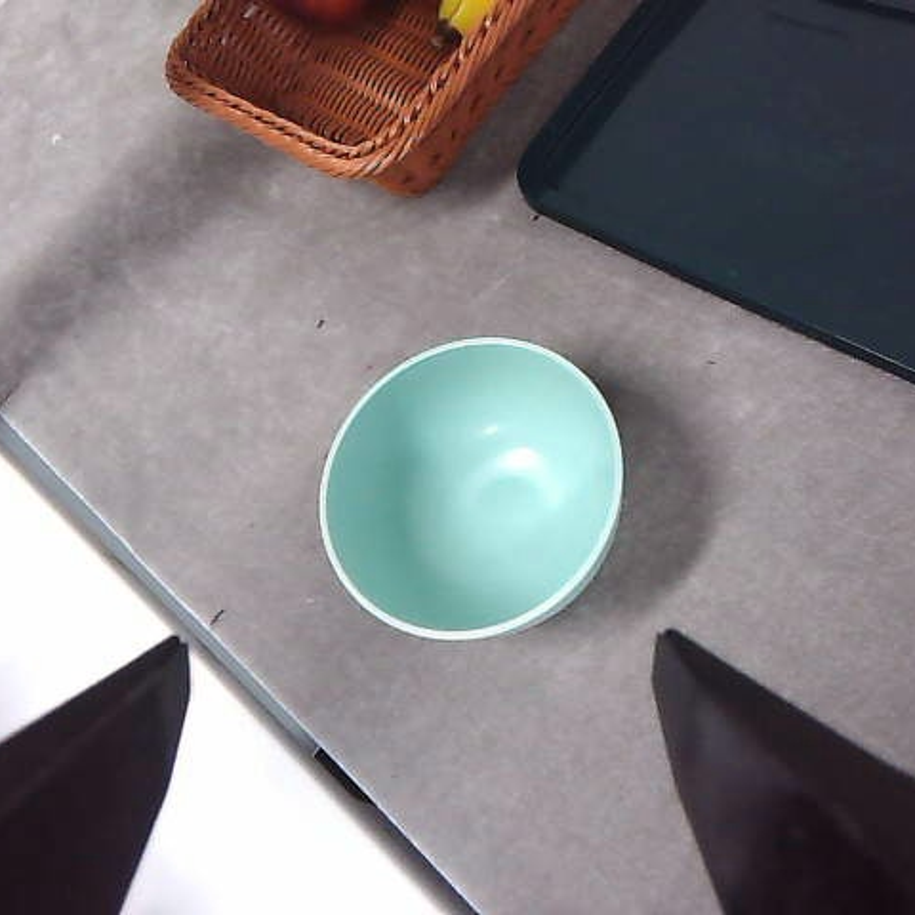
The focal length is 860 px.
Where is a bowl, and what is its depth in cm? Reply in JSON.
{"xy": [471, 487], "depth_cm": 37.7}
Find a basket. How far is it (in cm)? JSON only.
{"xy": [347, 84], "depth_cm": 49.6}
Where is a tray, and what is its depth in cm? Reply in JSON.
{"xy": [790, 193], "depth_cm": 37.2}
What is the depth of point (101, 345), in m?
0.503
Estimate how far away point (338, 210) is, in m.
0.473
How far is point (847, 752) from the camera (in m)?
0.087
